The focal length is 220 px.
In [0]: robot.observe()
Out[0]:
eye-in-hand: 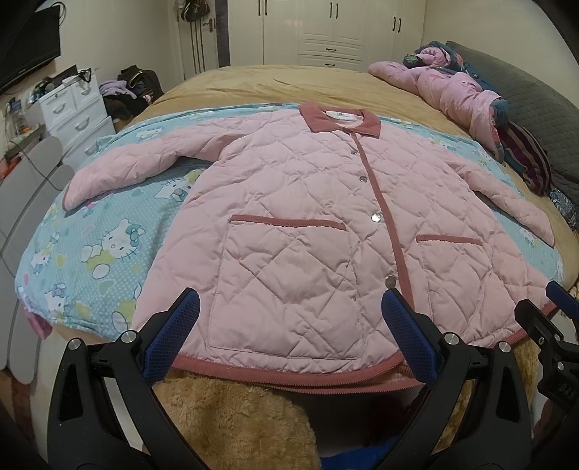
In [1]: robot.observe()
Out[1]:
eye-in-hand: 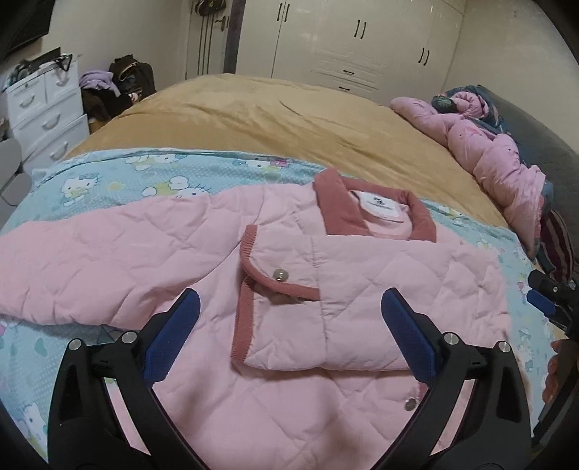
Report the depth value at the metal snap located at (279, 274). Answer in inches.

~7.9 inches

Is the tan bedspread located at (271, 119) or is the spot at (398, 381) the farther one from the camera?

the tan bedspread located at (271, 119)

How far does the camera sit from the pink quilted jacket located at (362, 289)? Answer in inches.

~7.9 inches

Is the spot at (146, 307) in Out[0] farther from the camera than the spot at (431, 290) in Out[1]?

no

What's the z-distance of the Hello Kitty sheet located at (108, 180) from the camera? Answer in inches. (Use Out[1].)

~12.1 inches

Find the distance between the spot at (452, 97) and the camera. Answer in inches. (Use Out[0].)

~29.0 inches

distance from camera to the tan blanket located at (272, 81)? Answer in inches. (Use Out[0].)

~38.2 inches

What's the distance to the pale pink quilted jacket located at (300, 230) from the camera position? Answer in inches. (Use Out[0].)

~10.4 inches

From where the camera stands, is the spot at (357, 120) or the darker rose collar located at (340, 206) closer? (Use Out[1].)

the darker rose collar located at (340, 206)

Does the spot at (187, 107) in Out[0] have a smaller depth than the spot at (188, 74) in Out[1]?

yes

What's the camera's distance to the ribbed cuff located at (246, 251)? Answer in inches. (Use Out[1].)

~8.1 inches

